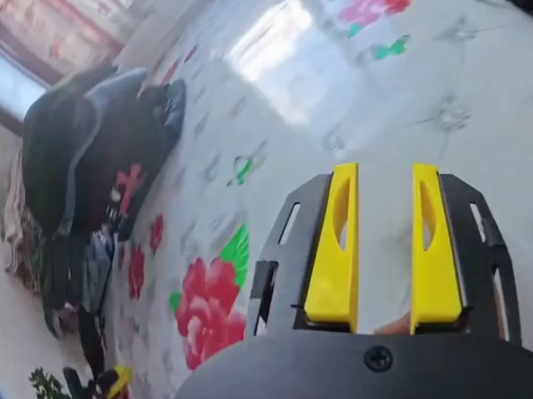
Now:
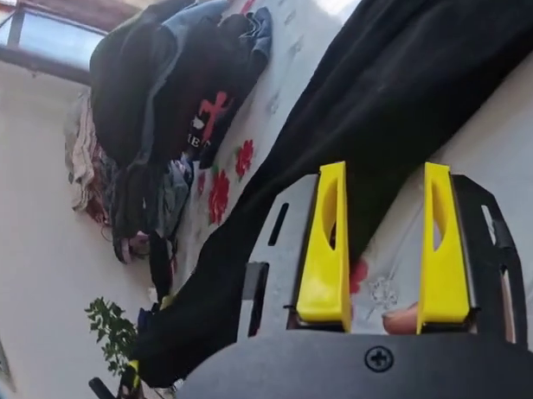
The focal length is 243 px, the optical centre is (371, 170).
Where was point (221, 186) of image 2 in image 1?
[137, 260]
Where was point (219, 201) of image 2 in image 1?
[136, 276]
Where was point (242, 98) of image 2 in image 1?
[155, 172]
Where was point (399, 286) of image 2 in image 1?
hidden
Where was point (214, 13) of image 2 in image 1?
[132, 85]
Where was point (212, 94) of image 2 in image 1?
[127, 166]
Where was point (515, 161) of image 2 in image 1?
[368, 227]
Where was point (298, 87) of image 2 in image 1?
[201, 165]
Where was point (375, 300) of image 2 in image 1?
hidden
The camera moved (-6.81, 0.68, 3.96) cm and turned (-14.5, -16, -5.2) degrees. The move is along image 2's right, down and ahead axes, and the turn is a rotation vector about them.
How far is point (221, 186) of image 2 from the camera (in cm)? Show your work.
In image 1: (137, 260)
Lens distortion: too large to triangulate
Depth ~ 60.1 cm
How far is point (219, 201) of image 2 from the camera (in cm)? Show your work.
In image 1: (136, 276)
Lens distortion: too large to triangulate
Depth ~ 59.4 cm
